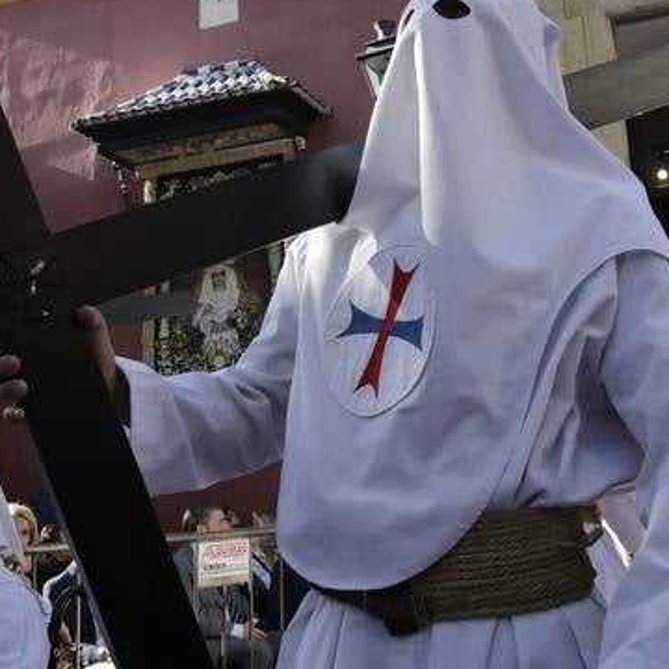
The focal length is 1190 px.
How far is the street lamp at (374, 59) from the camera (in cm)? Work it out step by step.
Edge pixels: (394, 22), (371, 96)
Actual size ≈ 33.3 cm
Size in the image = √((394 - 371)² + (96 - 22)²) = 77 px
Depth = focal length · actual size / size in the image = 1190 · 33.3 / 77 = 514.6 cm
